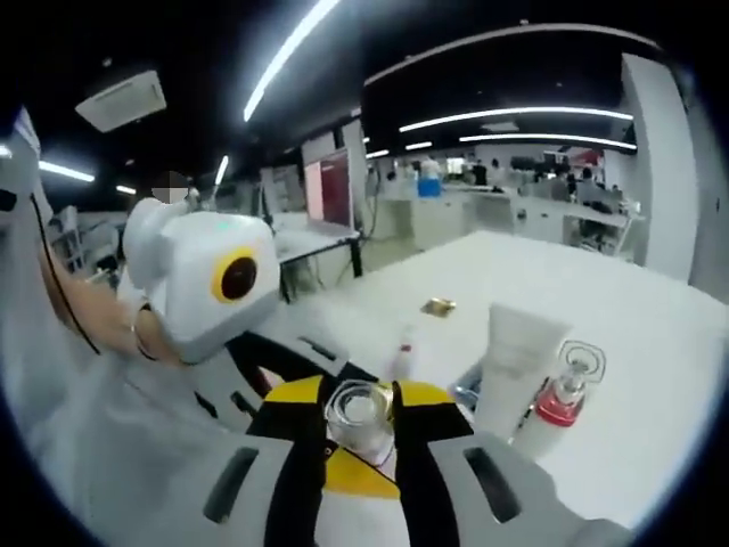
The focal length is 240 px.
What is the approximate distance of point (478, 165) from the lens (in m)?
3.957

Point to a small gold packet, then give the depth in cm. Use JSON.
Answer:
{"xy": [437, 305], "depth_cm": 51.3}

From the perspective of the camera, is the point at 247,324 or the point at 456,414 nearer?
the point at 456,414

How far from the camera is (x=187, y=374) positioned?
0.315 feet

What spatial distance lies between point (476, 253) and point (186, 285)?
880 millimetres

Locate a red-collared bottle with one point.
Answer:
(560,401)

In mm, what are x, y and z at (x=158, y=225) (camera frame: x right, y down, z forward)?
(-98, -24, 86)

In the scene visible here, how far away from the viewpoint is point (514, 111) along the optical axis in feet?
9.507

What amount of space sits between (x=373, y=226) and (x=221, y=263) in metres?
3.725

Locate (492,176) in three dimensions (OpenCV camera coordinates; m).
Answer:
(2.572, -1.919, 3.924)

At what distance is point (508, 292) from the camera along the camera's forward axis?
0.518m

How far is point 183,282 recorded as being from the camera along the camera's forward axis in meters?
0.084

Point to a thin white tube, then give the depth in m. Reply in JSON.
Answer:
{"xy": [402, 352], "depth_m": 0.349}

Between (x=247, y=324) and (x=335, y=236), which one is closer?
(x=247, y=324)

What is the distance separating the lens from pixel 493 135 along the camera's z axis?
356.8cm

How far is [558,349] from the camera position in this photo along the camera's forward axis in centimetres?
11.2

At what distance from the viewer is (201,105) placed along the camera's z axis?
6.804 ft

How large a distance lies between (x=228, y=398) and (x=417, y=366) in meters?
0.311

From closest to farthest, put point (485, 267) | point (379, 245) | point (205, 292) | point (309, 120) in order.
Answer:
point (205, 292) < point (309, 120) < point (485, 267) < point (379, 245)

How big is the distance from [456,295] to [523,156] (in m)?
4.583
